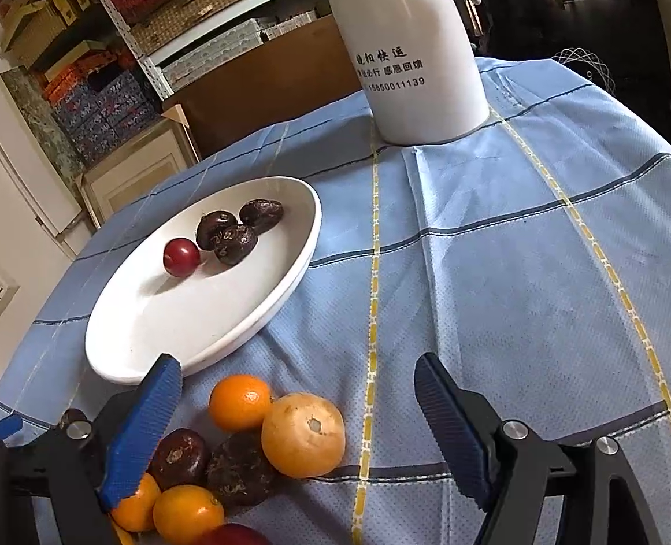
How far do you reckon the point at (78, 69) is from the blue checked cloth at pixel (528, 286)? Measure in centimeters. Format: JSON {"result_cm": 177.5}
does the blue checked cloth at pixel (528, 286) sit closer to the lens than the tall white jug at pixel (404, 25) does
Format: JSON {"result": true}
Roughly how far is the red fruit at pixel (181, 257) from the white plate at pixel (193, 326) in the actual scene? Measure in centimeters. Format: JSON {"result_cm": 8.1}
